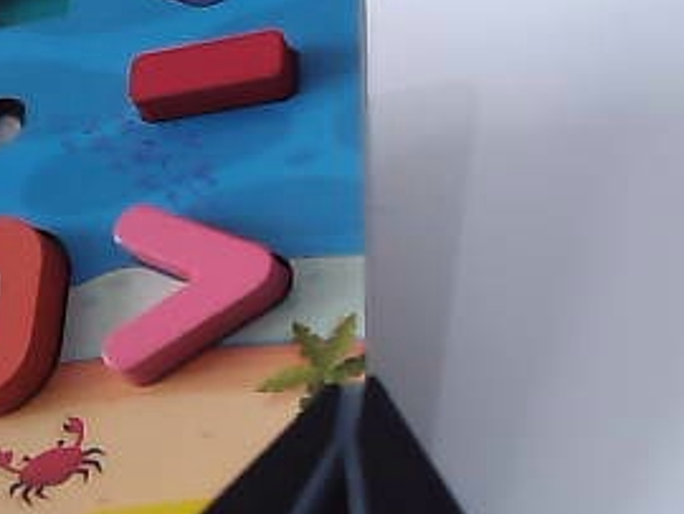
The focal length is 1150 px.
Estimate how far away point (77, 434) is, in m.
0.20
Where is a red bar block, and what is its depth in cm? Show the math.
Location: (244, 69)
Opposite edges: (129, 90), (294, 61)
Size in the image = sqrt((294 - 129)^2 + (90 - 61)^2) = 168 px
True size: about 3.3 cm
Distance = focal length * true size / size in the image = 1150 * 3.3 / 168 = 22.6 cm
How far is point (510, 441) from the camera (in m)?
0.22
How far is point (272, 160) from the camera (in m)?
0.22
